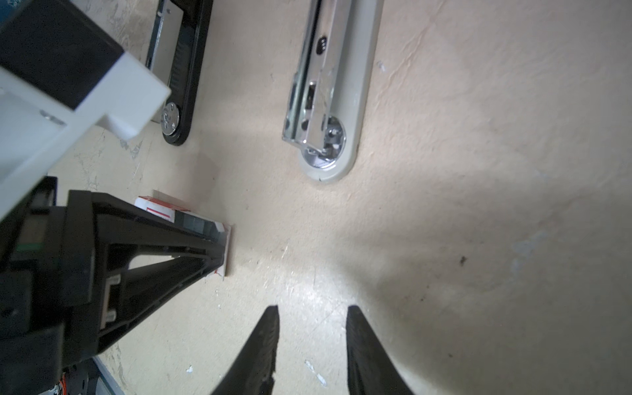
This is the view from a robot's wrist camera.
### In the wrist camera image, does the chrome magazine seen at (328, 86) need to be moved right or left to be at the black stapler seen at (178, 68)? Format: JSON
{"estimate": "left"}

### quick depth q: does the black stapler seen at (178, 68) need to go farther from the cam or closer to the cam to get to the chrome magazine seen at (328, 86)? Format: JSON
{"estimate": "closer"}

